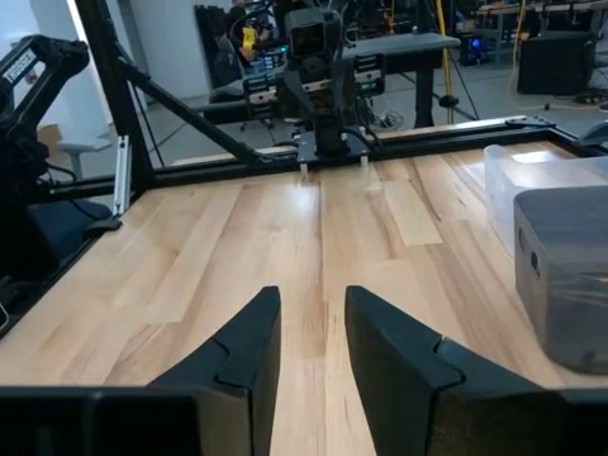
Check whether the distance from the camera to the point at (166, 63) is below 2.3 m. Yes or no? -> no
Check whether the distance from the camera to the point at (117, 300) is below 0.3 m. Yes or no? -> no
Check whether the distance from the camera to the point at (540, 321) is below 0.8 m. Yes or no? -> yes
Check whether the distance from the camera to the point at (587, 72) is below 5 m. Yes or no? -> yes
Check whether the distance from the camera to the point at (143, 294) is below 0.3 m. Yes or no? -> no
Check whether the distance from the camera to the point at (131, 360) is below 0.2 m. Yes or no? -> no
